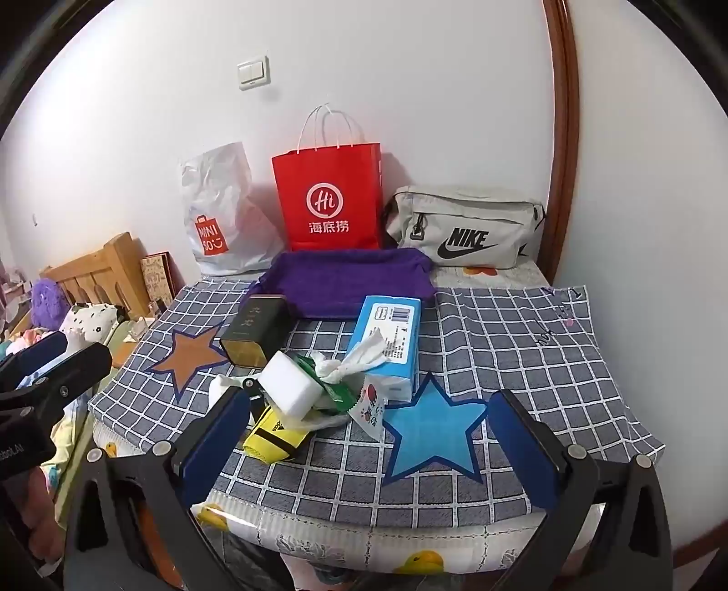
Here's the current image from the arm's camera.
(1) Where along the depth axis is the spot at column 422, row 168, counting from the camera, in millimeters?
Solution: 640 millimeters
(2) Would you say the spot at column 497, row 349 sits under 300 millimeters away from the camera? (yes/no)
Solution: no
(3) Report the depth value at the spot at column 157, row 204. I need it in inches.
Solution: 28.0 inches
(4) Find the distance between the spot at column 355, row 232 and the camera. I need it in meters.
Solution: 0.633 meters
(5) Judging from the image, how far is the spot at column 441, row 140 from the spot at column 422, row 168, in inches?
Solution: 3.6 inches
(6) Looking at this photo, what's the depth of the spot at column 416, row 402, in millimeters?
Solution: 357 millimeters
